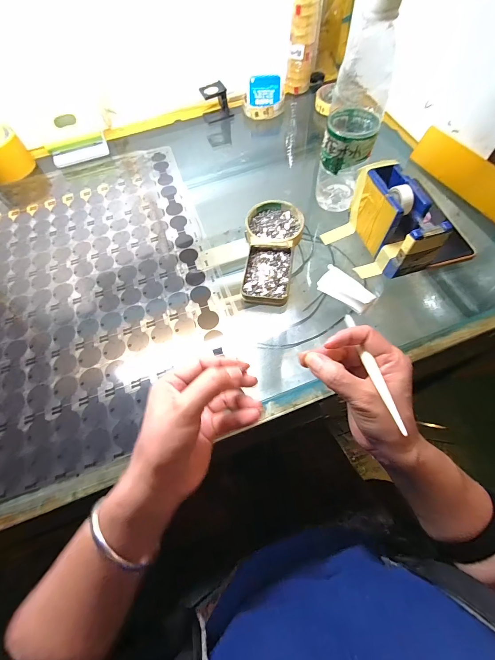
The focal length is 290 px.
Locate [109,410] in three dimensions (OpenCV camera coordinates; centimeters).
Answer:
(-15.3, 8.9, 32.5)

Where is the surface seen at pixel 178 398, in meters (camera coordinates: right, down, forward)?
(-0.050, 0.050, 0.214)

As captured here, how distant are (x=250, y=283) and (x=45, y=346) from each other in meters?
0.27

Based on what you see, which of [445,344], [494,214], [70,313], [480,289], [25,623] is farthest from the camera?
[480,289]

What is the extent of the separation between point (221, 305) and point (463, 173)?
0.42 metres

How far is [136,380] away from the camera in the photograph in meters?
0.34

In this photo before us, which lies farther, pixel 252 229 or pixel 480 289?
pixel 480 289

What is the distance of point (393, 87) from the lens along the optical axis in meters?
0.52

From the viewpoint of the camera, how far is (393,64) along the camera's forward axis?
0.51 meters

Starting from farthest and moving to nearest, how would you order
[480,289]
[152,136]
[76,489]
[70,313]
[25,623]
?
[152,136] → [480,289] → [70,313] → [76,489] → [25,623]

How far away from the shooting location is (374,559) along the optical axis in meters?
0.25

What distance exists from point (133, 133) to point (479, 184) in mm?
639

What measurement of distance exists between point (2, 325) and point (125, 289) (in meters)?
0.17

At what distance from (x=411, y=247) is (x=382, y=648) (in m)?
0.34

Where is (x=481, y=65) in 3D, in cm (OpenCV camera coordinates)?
(31.6, -35.7, 39.6)

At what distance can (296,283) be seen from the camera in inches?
23.61

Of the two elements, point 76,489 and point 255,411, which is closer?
point 255,411

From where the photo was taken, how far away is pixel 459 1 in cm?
39.9

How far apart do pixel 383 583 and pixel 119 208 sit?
55.9 centimetres

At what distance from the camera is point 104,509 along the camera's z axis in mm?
208

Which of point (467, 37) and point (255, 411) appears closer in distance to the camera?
point (255, 411)

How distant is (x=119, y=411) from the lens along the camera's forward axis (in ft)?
1.06

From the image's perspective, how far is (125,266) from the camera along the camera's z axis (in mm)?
419
